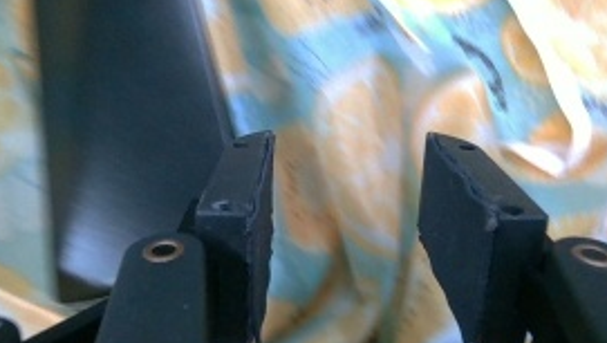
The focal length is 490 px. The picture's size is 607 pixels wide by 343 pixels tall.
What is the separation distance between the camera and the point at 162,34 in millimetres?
181

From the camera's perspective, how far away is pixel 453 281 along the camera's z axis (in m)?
0.085

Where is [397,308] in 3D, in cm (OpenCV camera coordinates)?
(3.0, 4.4, 16.0)

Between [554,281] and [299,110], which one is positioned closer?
[554,281]

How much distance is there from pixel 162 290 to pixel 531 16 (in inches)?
7.08

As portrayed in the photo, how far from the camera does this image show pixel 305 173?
0.171 metres

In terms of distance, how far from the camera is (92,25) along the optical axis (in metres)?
0.183

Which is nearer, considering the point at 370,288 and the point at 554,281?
the point at 554,281

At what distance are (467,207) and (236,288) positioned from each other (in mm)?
38

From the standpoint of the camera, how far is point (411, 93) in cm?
17.6

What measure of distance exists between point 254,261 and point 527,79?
143 millimetres

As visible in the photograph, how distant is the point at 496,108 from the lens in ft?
0.573

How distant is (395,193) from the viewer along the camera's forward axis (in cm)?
16.9

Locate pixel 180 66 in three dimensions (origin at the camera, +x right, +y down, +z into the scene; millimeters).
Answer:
(-46, -39, 178)

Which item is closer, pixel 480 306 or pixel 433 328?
pixel 480 306

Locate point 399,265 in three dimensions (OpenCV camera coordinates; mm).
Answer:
(32, 31, 164)

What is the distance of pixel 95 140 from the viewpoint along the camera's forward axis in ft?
0.568

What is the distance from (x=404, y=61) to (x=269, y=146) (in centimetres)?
9.9

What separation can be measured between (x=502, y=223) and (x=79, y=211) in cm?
14.2

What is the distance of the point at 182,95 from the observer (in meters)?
0.176
